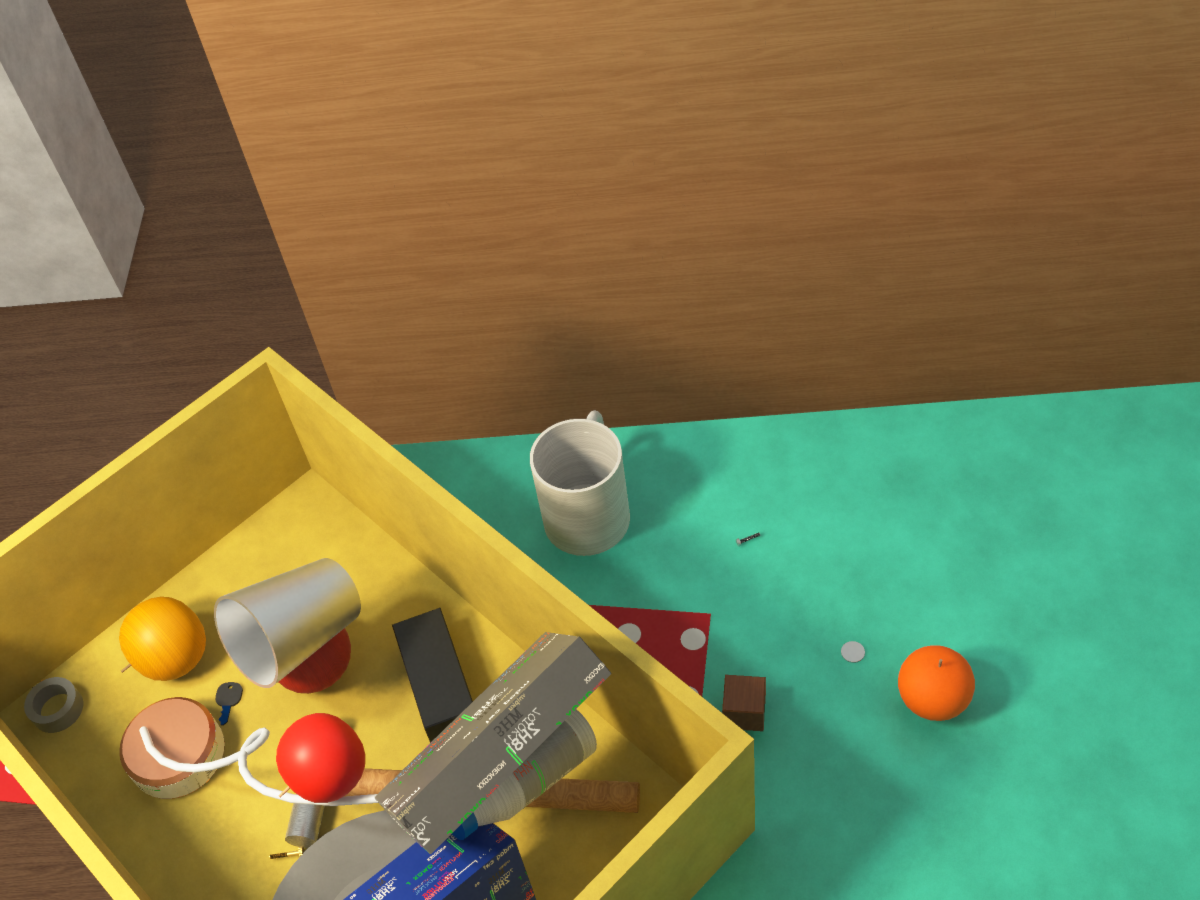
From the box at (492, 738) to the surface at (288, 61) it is 0.8 m.
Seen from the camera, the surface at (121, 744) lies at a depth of 1.2 m.
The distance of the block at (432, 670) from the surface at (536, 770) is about 0.2 m.
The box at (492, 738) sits 1.0 m from the camera.
